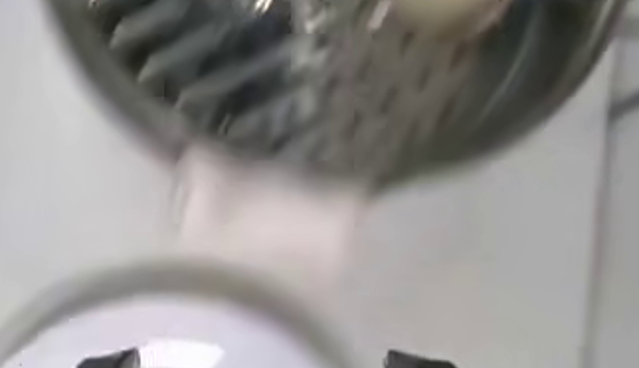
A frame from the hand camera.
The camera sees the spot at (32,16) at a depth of 451mm.
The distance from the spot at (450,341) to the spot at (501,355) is 44mm.
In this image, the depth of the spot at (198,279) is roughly 461mm.
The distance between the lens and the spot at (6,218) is 432mm.
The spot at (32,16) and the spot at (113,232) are 167mm apart.
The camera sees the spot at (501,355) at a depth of 522mm.
